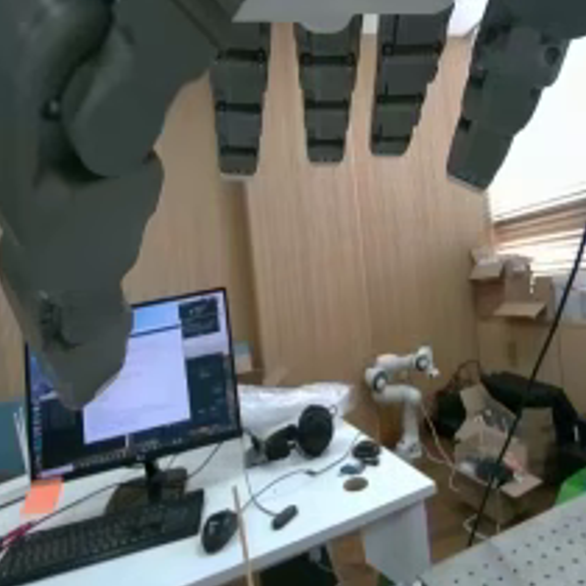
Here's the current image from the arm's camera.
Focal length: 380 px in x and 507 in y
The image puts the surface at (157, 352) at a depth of 1.06 m.
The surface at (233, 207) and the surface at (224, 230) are 0.14 m apart.
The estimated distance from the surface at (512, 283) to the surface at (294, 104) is 1.95 m.
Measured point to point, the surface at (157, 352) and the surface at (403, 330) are 2.29 m apart.
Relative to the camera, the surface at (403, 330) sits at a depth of 2.99 m.
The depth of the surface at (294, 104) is 2.76 m.
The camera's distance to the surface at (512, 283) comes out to 2.90 m.
